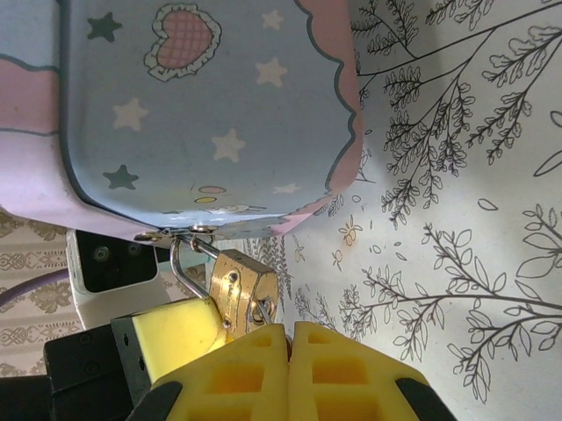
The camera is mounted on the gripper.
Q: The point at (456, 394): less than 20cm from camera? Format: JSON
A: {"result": true}
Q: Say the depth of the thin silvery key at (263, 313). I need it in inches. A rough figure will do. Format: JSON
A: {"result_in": 5}
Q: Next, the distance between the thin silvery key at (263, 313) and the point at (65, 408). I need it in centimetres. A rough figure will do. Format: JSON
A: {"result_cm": 11}
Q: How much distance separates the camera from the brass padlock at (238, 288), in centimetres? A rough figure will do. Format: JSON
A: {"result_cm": 12}
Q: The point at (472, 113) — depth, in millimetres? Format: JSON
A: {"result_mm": 87}
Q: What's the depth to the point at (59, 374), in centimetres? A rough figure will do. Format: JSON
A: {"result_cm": 15}
